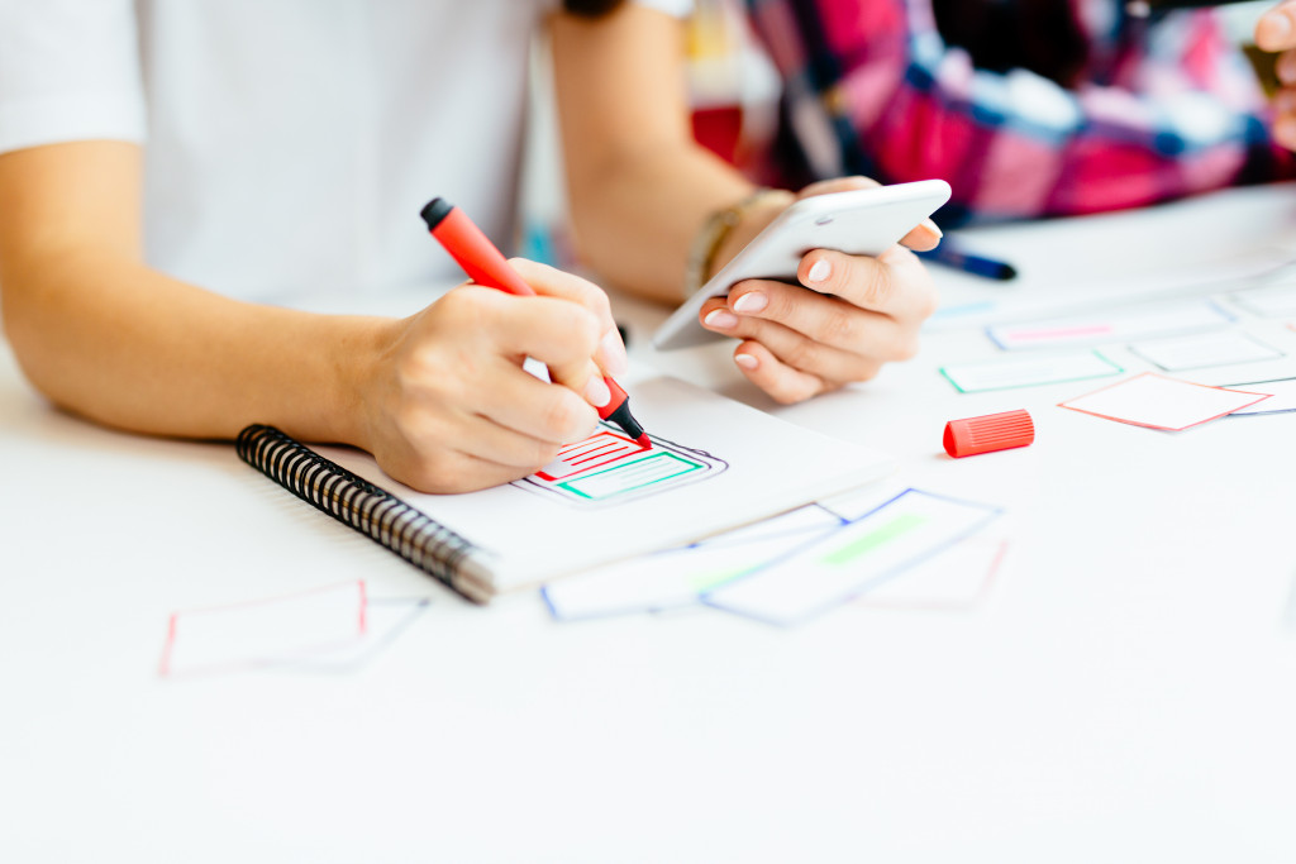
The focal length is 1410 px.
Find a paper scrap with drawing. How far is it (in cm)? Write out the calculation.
Location: (684, 568)
Edge pixels: (551, 611), (839, 521)
Span in pixels = sqrt((839 - 551)^2 + (611 - 521)^2) = 302 px
Actual span ≈ 9.6 cm
Distance = focal length * actual span / span in pixels = 1410 * 9.6 / 302 = 44.8 cm
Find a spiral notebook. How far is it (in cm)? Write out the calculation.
Location: (580, 491)
Edge pixels: (253, 466), (891, 461)
Span in pixels = sqrt((891 - 253)^2 + (466 - 461)^2) = 638 px
Actual span ≈ 22.0 cm
Distance = focal length * actual span / span in pixels = 1410 * 22.0 / 638 = 48.6 cm
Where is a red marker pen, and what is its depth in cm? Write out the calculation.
Location: (508, 281)
Edge pixels: (430, 201), (651, 444)
Span in pixels = sqrt((651 - 430)^2 + (444 - 201)^2) = 328 px
Actual span ≈ 11.1 cm
Distance = focal length * actual span / span in pixels = 1410 * 11.1 / 328 = 47.7 cm
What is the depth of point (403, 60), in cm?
86.3
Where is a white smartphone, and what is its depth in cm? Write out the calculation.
Location: (805, 234)
Edge pixels: (652, 338), (942, 180)
Span in pixels = sqrt((942 - 652)^2 + (338 - 180)^2) = 330 px
Actual span ≈ 12.3 cm
Distance = focal length * actual span / span in pixels = 1410 * 12.3 / 330 = 52.6 cm
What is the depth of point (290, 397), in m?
0.540
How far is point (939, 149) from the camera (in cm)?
94.1
